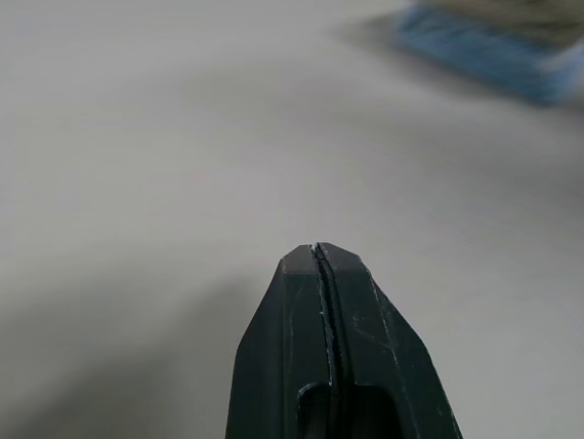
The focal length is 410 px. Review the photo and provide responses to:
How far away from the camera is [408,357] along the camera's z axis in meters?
0.063

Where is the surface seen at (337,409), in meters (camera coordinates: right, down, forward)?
(0.007, 0.029, 0.060)

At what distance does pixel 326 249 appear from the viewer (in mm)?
85

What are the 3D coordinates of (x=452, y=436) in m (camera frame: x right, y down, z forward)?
(0.022, 0.029, 0.054)

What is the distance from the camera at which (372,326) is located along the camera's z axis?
6.6 cm

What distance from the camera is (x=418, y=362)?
2.46 inches

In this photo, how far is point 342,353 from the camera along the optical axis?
0.062 m

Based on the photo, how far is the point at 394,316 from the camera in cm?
6.9

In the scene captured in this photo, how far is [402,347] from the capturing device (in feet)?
0.210

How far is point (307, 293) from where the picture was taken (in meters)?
0.072

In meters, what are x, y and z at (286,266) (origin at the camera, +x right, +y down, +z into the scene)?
(-0.001, 0.009, 0.081)

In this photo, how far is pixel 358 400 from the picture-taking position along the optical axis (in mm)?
59
